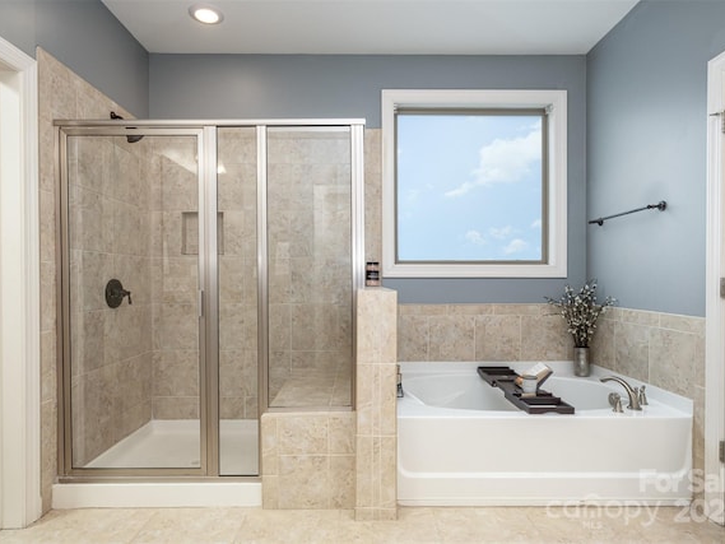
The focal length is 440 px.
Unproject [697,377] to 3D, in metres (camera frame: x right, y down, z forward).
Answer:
(1.55, 0.49, 2.01)

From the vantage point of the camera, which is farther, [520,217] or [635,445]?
[520,217]

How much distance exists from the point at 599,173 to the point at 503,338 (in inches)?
48.7

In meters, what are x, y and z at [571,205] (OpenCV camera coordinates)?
(1.44, -0.46, 3.00)

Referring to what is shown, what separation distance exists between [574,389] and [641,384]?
0.43 m

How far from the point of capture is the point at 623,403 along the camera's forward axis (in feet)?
7.54

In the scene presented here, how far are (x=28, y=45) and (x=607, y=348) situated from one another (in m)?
3.43

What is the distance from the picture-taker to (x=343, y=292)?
2.12 m

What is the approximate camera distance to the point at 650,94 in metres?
2.33

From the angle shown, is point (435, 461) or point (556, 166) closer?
point (435, 461)

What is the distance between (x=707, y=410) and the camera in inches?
76.9

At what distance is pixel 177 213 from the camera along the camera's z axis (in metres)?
2.12

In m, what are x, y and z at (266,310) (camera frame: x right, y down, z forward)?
(-0.46, 0.18, 2.09)

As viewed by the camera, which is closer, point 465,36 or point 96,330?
point 96,330

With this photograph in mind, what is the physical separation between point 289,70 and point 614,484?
3056mm

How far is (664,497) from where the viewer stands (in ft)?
6.81

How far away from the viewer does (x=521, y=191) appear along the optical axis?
3.11 meters

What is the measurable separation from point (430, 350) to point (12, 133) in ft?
8.27

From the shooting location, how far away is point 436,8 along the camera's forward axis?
245 centimetres

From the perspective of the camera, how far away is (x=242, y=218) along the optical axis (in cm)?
211

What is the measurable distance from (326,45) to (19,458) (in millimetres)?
2776
